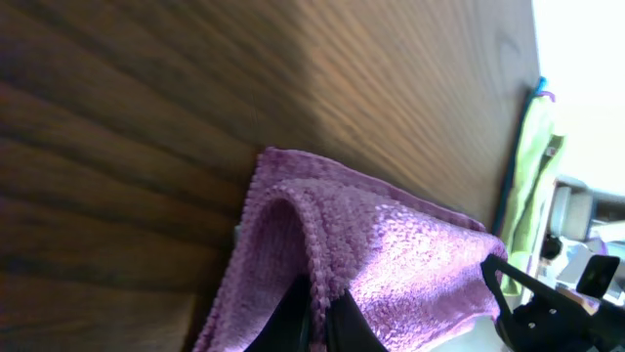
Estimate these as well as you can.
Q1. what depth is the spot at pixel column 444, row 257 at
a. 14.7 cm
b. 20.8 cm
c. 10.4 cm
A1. b

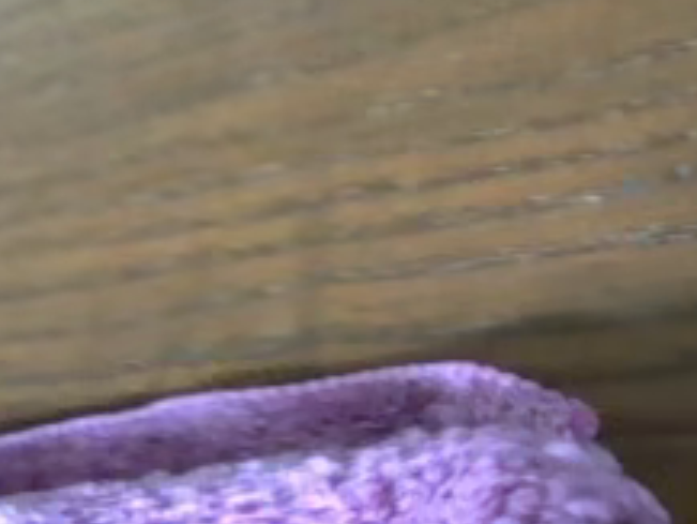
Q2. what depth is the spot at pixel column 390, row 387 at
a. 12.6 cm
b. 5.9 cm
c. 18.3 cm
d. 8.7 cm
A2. a

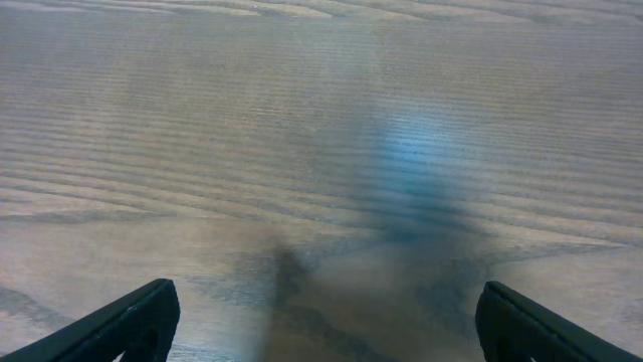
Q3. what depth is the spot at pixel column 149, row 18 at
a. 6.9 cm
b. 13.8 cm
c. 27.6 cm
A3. c

